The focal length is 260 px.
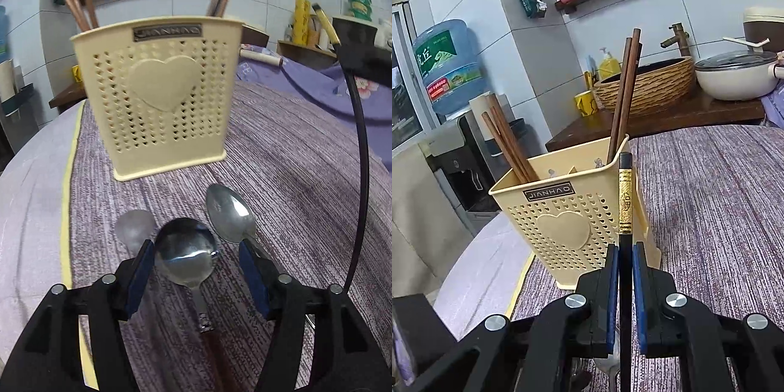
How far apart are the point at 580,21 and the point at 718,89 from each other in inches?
32.29

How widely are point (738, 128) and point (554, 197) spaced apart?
482mm

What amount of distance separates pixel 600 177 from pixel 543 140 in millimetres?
942

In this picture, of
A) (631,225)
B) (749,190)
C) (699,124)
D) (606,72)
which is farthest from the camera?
(606,72)

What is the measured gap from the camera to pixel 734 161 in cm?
40.4

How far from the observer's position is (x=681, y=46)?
0.899 meters

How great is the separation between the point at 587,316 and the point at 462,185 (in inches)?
46.42

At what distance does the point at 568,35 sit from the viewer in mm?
1146

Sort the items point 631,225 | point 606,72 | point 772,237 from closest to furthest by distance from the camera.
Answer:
point 631,225 → point 772,237 → point 606,72

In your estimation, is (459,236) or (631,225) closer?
(631,225)

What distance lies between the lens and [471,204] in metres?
1.158

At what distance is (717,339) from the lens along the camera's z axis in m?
0.058

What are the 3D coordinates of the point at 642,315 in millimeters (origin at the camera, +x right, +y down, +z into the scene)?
(16, 39, 77)

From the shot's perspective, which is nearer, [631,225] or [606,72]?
[631,225]

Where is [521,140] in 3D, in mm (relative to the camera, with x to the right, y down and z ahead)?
(-305, -248, 1149)

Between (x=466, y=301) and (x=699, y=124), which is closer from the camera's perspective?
(x=466, y=301)

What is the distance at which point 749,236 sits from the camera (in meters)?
0.262

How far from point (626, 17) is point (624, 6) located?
55 millimetres

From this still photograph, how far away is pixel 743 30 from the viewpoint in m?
0.794

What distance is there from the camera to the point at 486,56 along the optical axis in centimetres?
96.4

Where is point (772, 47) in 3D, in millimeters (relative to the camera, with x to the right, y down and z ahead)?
(597, -498, 603)

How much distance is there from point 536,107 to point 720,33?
0.847m

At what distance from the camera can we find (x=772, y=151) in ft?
1.244
